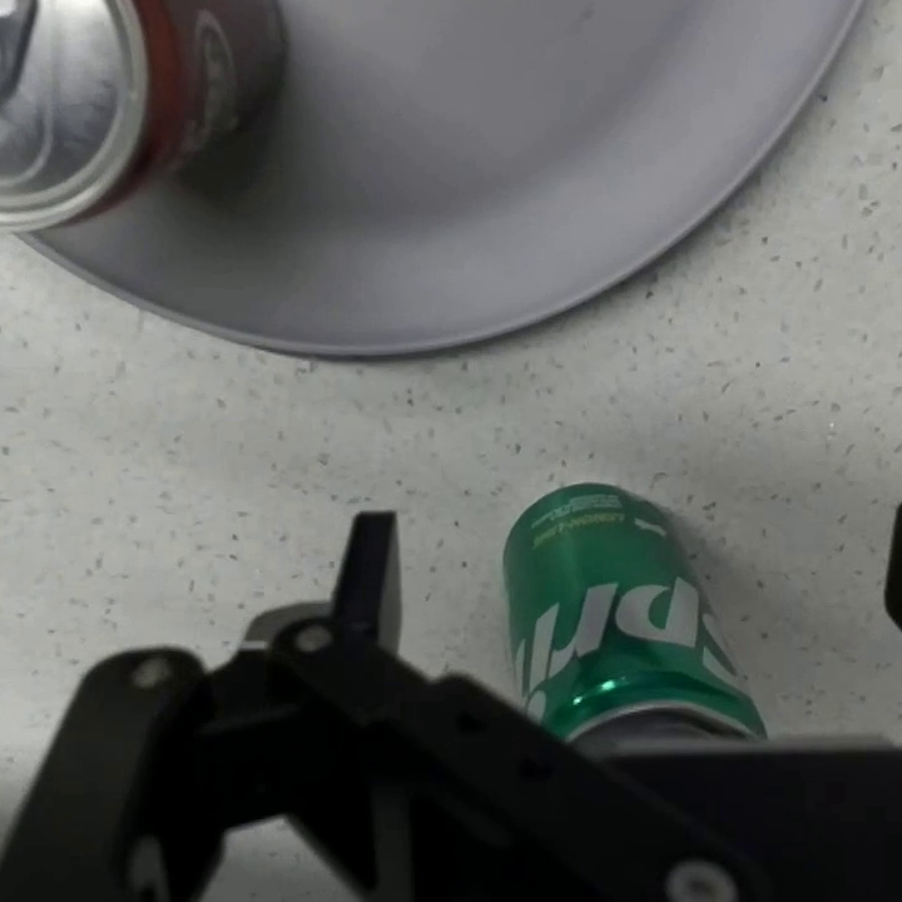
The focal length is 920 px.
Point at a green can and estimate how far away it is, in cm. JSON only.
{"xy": [618, 653], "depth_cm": 21.3}
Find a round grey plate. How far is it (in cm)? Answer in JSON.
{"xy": [500, 142], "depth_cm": 24.8}
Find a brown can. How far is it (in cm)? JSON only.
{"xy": [16, 104], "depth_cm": 14.1}
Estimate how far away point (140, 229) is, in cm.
25.5
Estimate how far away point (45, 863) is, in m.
0.08
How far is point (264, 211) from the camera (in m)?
0.25
